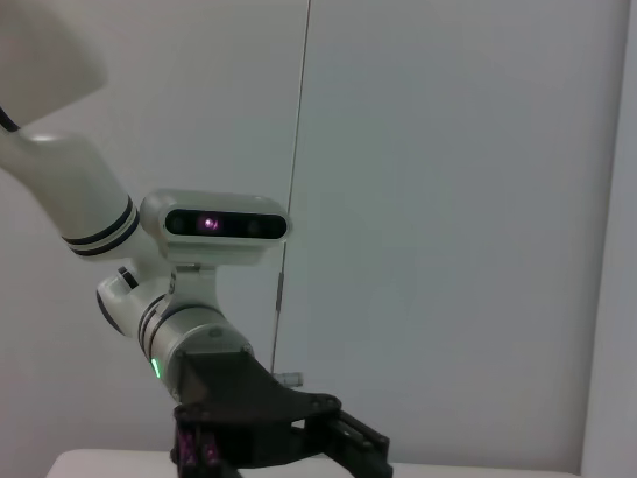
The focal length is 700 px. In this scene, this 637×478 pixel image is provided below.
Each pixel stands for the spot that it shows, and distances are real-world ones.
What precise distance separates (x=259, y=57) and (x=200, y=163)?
4.63 inches

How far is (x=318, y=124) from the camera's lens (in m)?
0.704

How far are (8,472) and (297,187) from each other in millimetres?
406

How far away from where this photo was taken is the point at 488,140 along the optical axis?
720 millimetres

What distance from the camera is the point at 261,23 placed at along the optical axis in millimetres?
686

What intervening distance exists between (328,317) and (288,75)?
24.7 centimetres

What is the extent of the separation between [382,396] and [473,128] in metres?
0.292

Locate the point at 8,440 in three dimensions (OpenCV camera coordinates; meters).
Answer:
(-0.308, 0.200, 0.705)

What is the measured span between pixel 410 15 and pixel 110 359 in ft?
1.489

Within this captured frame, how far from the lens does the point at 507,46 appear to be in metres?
0.713

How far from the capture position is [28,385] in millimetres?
702

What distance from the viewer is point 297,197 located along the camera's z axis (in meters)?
0.710

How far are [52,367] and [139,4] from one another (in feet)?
1.193

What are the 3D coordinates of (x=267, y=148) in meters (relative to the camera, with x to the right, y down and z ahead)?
(-0.051, -0.090, 0.700)

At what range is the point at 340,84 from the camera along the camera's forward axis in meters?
0.702

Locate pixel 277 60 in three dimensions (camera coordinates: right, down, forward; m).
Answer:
(-0.040, -0.174, 0.692)

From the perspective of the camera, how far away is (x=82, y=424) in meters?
0.711

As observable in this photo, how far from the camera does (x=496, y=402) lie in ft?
2.453
